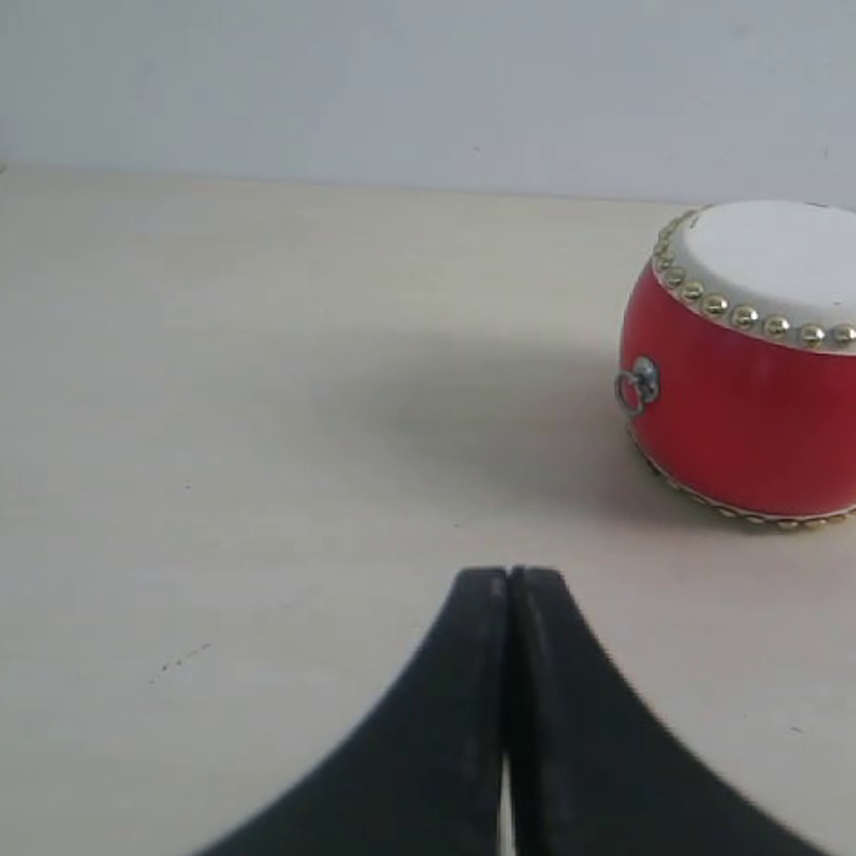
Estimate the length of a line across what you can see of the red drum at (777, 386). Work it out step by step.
True size ≈ 14.4 cm
Edges: (745, 517), (822, 208)
Apparent size = √((822 − 745)² + (517 − 208)²) = 318 px
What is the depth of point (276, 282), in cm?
55.7
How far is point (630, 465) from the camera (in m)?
0.424
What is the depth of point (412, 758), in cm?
7.3
